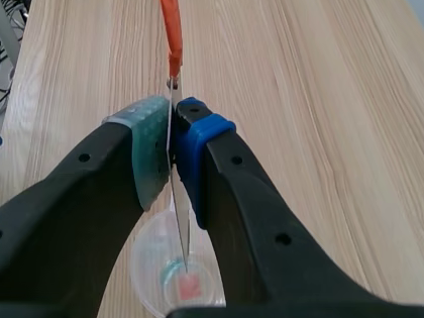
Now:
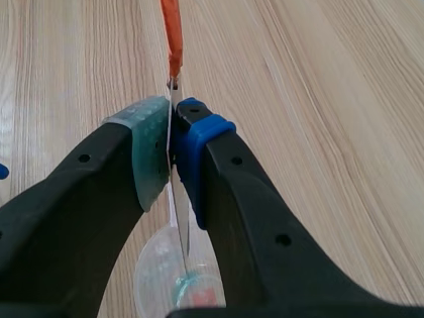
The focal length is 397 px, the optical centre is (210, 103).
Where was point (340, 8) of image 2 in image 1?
[352, 38]
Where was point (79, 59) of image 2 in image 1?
[104, 51]
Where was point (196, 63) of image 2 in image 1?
[211, 70]
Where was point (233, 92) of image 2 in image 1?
[242, 101]
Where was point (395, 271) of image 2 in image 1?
[366, 284]
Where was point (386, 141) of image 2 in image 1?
[376, 166]
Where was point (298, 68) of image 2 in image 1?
[304, 88]
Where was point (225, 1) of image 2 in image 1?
[246, 17]
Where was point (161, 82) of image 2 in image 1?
hidden
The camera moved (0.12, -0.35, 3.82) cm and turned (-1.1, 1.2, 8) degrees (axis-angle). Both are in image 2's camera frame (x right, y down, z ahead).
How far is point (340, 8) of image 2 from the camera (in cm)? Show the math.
In image 1: (352, 38)
Lens distortion: small
With the camera's turn undone = (352, 38) rotated by (1.1, -1.2, -8) degrees = (332, 12)
Disparity in x = 332 − 340 = -8 px, too small to triangulate
Estimated depth ≈ 55.7 cm
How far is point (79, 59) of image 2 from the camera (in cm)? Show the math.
In image 1: (104, 51)
Lens distortion: small
With the camera's turn undone = (104, 51) rotated by (1.1, -1.2, -8) degrees = (88, 59)
Disparity in x = 88 − 79 = 9 px, too small to triangulate
Estimated depth ≈ 51.1 cm
